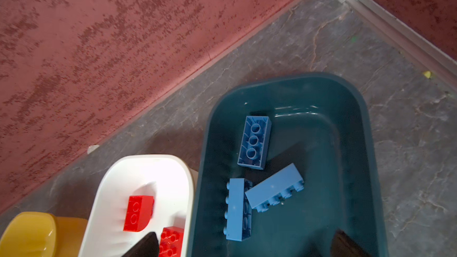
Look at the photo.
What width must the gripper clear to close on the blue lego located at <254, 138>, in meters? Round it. 0.04 meters
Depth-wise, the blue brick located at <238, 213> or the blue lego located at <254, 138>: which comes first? the blue brick
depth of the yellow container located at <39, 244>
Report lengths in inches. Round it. 13 inches
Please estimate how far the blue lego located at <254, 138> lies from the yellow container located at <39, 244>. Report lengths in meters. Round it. 0.46 meters
